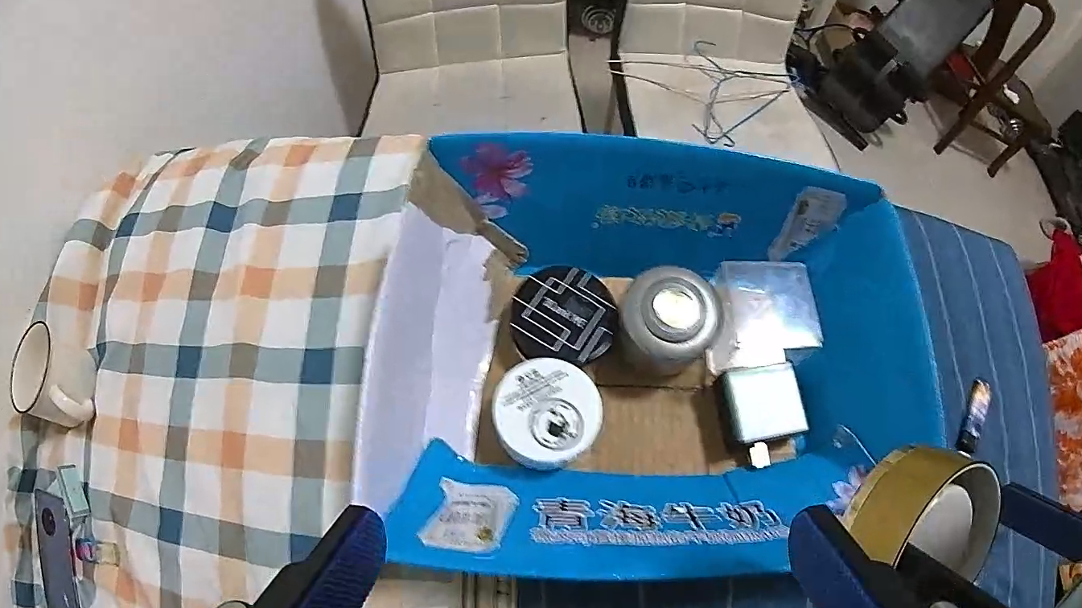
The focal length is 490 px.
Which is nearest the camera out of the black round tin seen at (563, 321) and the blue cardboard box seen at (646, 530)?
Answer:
the blue cardboard box
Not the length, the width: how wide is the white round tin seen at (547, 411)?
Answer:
72 mm
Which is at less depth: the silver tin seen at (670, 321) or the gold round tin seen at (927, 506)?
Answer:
the gold round tin
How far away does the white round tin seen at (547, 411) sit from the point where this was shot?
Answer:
312 mm
